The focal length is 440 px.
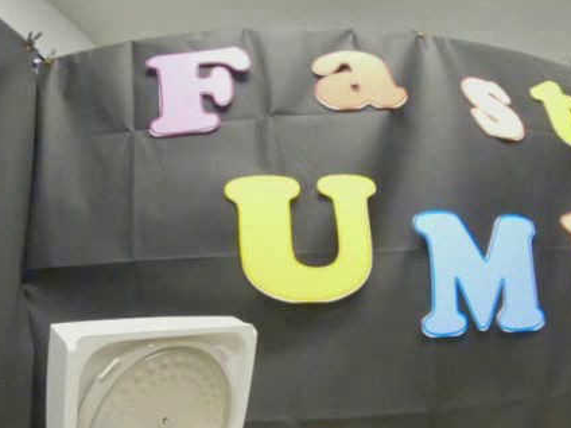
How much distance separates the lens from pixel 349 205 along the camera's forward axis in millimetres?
1003

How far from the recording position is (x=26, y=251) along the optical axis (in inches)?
37.86

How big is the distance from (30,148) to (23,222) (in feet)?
0.902

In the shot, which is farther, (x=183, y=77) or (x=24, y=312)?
(x=183, y=77)

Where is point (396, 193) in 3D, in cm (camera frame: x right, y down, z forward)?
(27.3, -6.9, 103.6)

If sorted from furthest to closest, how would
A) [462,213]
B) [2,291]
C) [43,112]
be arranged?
[43,112]
[462,213]
[2,291]

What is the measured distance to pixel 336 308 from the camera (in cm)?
92.4

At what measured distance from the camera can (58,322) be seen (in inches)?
34.72

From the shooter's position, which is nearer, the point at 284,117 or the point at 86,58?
the point at 284,117

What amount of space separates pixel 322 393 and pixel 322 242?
14.73 inches

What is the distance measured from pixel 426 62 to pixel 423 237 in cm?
63.8

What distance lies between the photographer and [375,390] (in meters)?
0.860

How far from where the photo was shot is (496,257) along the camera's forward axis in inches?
38.72

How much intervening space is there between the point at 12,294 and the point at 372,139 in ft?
3.286

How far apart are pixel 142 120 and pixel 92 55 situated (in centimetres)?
40.8

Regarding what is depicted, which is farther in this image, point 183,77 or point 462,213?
point 183,77

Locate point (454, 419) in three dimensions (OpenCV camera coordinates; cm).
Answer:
(42.8, 47.4, 83.9)

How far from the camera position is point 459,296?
94.6cm

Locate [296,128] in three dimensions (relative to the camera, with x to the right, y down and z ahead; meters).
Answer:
(0.041, -0.249, 1.099)

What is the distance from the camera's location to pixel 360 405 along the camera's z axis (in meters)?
0.846

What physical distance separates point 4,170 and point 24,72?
463 mm

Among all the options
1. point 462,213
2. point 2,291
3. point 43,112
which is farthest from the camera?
point 43,112

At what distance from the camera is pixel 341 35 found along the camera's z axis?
4.098 feet
